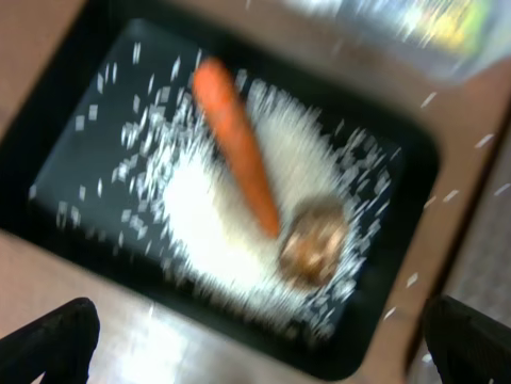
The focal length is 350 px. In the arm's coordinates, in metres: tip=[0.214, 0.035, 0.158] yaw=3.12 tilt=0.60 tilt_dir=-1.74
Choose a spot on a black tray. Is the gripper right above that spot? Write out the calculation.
Black tray: pixel (329, 362)
Where the gripper would land: (237, 269)
Offset right in the image ≈ 0.066 m
Offset up in the image ≈ -0.065 m
Image right, in the arm's axes = (cos(yaw), sin(yaw)) = (cos(3.12), sin(3.12)) = (-1.000, 0.022)
Image up, in the arm's axes = (-sin(yaw), cos(yaw)) = (-0.022, -1.000)
Move = offset right · image right + offset up · image up = 0.066 · (-1.000, 0.022) + (-0.065) · (-0.022, -1.000) = (-0.065, 0.066) m
Target = tip + move = (0.214, 0.035) + (-0.065, 0.066) = (0.149, 0.101) m
Length of the move = √((-0.065)² + 0.066²) = 0.093 m
Lined up (within 0.02 m)? 0.093 ≥ 0.02, so no
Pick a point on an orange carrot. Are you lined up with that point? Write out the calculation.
Orange carrot: pixel (215, 96)
Where the gripper would land: (237, 269)
Offset right in the image ≈ -0.020 m
Offset up in the image ≈ 0.121 m
Image right, in the arm's axes = (cos(yaw), sin(yaw)) = (cos(3.12), sin(3.12)) = (-1.000, 0.022)
Image up, in the arm's axes = (-sin(yaw), cos(yaw)) = (-0.022, -1.000)
Move = offset right · image right + offset up · image up = -0.020 · (-1.000, 0.022) + 0.121 · (-0.022, -1.000) = (0.017, -0.121) m
Target = tip + move = (0.214, 0.035) + (0.017, -0.121) = (0.231, -0.086) m
Length of the move = √(0.017² + (-0.121)²) = 0.122 m
Lined up (within 0.02 m)? 0.122 ≥ 0.02, so no
